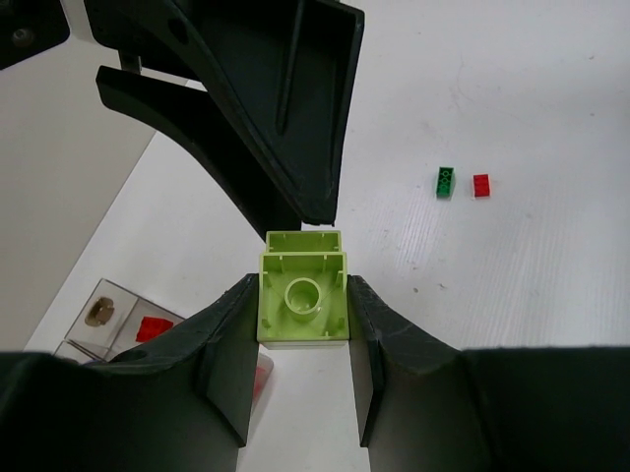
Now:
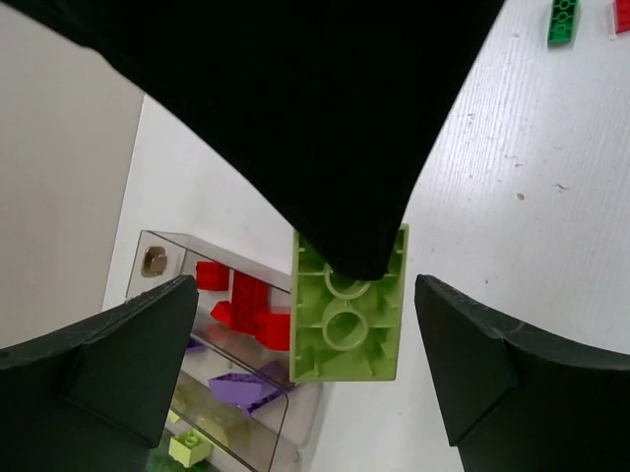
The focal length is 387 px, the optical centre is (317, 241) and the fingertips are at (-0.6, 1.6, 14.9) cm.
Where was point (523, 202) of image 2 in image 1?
[417, 294]
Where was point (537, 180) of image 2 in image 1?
[427, 280]
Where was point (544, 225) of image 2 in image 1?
[430, 312]
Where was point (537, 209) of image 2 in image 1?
[426, 300]
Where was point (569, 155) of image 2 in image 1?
[447, 266]
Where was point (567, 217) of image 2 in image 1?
[445, 307]
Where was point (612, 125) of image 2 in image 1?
[473, 250]
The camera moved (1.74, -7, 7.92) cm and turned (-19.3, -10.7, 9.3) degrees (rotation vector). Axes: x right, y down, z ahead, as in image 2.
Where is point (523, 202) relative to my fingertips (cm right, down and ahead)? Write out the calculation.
Same point in image 1: (417, 294)
Lens distortion: small
Without the rotation = (417, 294) rotated by (19.3, 10.7, -9.3) degrees = (499, 137)
Parallax in y = 137 - 202 = -65 px
Pixels from centre = 137 - 241 = -104 px
Depth = (focal length · move down - pixels from centre · move ahead) / parallax = (387 · (-7) - (-104) · 7.92) / (-65) = (-2709 - (-823.68)) / (-65) = -1885.32 / (-65) = 29.0 cm
Right of the camera = (x - centre x) · depth / focal length = (523 - 317) · 29.0 / 387 = 15.4 cm
Down from the camera = (y - centre y) · depth / focal length = (202 - 241) · 29.0 / 387 = -2.9 cm
From the fingertips = (right, down, depth) - fingertips = (15.4, -2.9, 29.0) - (-0.6, 1.6, 14.9) = (16.0, -4.5, 14.1) cm
Between the fingers? no
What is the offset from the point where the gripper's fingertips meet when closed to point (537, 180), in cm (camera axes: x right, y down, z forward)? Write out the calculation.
Same point in image 1: (427, 280)
Lens distortion: small
Without the rotation = (427, 280) rotated by (19.3, 10.7, -9.3) degrees = (510, 119)
Parallax in y = 119 - 180 = -61 px
Pixels from centre = 119 - 241 = -122 px
Depth = (focal length · move down - pixels from centre · move ahead) / parallax = (387 · (-7) - (-122) · 7.92) / (-61) = (-2709 - (-966.24)) / (-61) = -1742.76 / (-61) = 28.6 cm
Right of the camera ≈ 16.5 cm
Down from the camera ≈ -4.6 cm
From the fingertips = (right, down, depth) - fingertips = (16.5, -4.6, 28.6) - (-0.6, 1.6, 14.9) = (17.1, -6.2, 13.7) cm
Between the fingers? no
